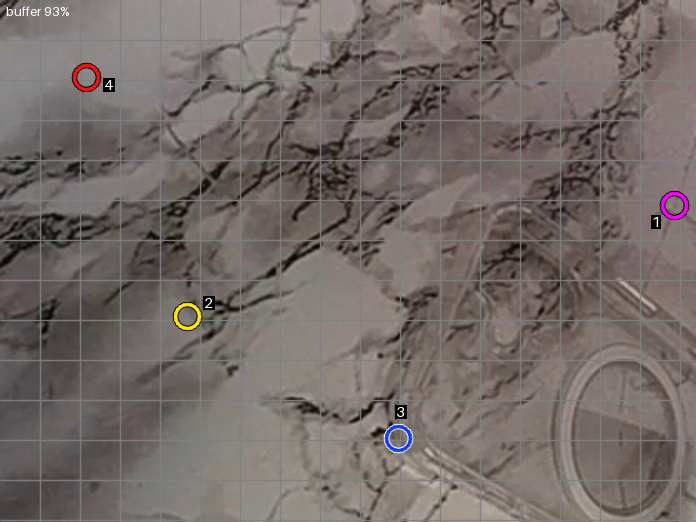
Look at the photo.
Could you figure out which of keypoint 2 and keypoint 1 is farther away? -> keypoint 1
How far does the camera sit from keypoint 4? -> 18.0 centimeters
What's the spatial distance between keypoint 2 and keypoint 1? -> 17.3 centimeters
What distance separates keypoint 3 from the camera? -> 19.0 centimeters
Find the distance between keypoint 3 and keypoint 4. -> 11.8 centimeters
